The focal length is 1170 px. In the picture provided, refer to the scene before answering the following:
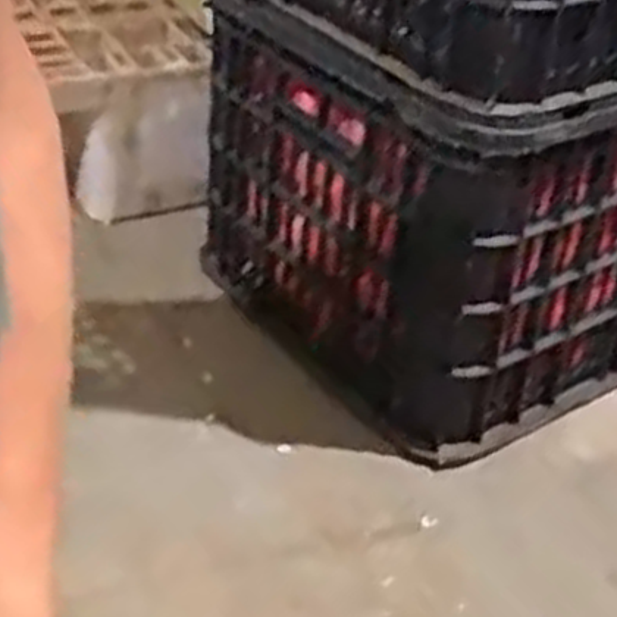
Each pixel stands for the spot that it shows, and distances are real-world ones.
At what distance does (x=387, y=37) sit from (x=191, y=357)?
1.017ft

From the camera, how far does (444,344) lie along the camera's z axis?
0.804m

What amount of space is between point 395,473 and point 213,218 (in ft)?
0.946

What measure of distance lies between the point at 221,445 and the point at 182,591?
0.441 feet

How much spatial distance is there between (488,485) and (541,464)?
0.175 ft

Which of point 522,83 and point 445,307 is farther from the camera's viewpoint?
point 445,307

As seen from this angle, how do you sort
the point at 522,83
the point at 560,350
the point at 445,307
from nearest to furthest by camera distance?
the point at 522,83 < the point at 445,307 < the point at 560,350

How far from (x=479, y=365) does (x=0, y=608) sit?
1.579 feet

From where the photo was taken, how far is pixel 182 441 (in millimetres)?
845

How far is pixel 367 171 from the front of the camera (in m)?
0.802

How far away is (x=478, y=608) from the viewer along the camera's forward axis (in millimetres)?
746

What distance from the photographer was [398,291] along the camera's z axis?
2.652ft

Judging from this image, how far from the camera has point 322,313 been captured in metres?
0.909

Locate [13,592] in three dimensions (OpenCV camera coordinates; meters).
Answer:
(-0.091, 0.087, 0.386)

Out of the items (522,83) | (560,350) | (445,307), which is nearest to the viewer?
(522,83)

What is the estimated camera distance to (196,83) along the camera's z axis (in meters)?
1.041

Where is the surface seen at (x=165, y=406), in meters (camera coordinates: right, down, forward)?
(-0.105, 0.070, 0.889)

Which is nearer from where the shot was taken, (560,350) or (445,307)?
(445,307)

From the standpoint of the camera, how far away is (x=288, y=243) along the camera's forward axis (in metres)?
0.919

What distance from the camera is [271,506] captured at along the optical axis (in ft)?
2.644

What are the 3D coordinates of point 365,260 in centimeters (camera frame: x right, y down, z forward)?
(4.0, -3.4, 83.6)

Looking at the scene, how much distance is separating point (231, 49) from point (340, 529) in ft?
1.200
